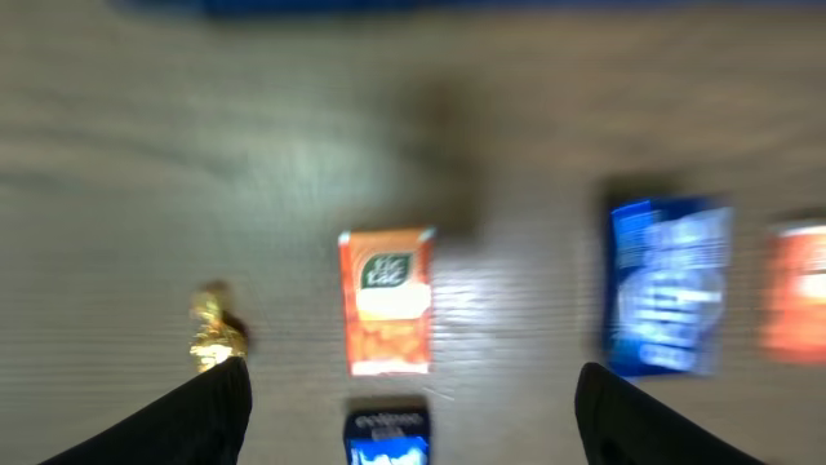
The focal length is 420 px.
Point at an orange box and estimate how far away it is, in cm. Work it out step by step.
Location: (385, 300)
Opposite edges: (386, 230), (391, 373)
Span in the image = √((391 - 386)² + (373 - 230)²) = 143 px
Actual span ≈ 6.0 cm
Distance from the camera = focal length × actual span / span in the image = 420 × 6.0 / 143 = 17.6 cm
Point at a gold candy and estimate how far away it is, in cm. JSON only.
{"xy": [212, 327], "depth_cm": 17.9}
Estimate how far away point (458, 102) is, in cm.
16.5
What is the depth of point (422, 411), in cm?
19.0
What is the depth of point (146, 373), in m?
0.185
